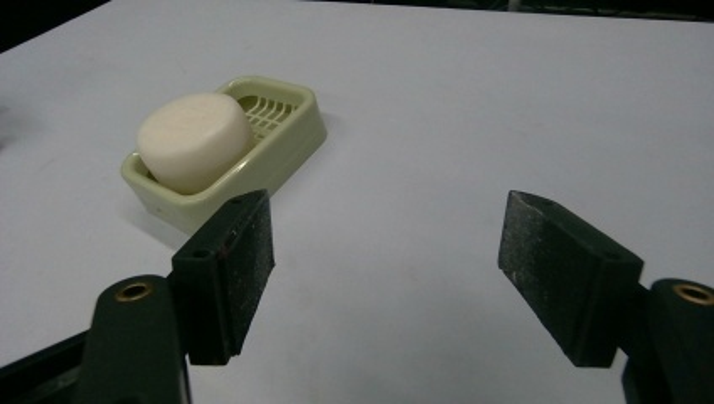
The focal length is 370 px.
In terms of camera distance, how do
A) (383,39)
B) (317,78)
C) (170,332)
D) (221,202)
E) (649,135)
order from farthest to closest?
(383,39) → (317,78) → (649,135) → (221,202) → (170,332)

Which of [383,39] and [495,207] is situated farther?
[383,39]

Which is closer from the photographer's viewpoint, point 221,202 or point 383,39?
point 221,202

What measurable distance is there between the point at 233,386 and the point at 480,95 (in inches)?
9.76

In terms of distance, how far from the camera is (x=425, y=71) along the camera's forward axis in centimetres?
30.7

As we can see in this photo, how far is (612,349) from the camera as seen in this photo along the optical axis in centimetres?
7.1

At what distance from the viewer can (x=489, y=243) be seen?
0.192 metres

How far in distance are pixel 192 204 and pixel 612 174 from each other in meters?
0.237

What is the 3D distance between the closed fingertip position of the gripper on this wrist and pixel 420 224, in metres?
0.097

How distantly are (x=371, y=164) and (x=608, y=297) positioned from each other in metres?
0.184

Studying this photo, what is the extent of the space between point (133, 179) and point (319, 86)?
0.166m

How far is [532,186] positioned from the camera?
8.37 inches

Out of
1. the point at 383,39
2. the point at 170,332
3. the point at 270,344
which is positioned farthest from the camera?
the point at 383,39

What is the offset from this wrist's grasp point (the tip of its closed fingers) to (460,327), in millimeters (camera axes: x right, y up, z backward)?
(38, -51, -53)

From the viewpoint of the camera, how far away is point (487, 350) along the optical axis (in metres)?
0.158

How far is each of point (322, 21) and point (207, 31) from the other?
0.143 m

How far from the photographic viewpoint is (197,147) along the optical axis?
0.659 ft

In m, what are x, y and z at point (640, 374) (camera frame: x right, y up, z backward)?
(0.050, -0.030, -0.063)

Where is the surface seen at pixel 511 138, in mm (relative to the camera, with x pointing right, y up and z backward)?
(102, 41, -240)

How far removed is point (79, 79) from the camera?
402 millimetres

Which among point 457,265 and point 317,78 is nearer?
point 457,265

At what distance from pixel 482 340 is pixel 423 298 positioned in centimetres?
3.2

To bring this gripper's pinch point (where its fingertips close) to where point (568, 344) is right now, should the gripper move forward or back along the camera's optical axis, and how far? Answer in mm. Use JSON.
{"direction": "back", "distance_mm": 37}

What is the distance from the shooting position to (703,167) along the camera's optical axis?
0.205 m

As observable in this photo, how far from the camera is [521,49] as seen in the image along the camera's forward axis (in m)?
0.309

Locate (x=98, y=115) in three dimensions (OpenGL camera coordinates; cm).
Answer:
(-24.3, 8.2, -34.3)

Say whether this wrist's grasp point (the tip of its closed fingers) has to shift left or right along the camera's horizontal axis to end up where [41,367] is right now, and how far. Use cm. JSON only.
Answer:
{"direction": "left", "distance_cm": 6.0}
